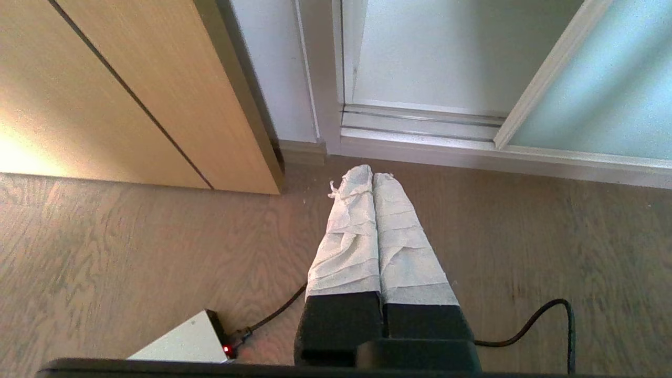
Question: Farther one, the light wooden cabinet at 105,89 or the small white box at 184,344?
[A] the small white box
[B] the light wooden cabinet
Answer: [A]

Question: How far away from the viewer does the spot at pixel 115,211 sit?
[A] 348 mm
[B] 761 mm
[C] 514 mm
Answer: [B]

Question: Which is farther out, the spot at pixel 104,220 or the spot at pixel 151,321?
[A] the spot at pixel 104,220
[B] the spot at pixel 151,321
Answer: [A]

Question: How much farther from the viewer is the spot at pixel 151,192 than the spot at pixel 114,122?
[A] 118 mm
[B] 228 mm
Answer: [B]

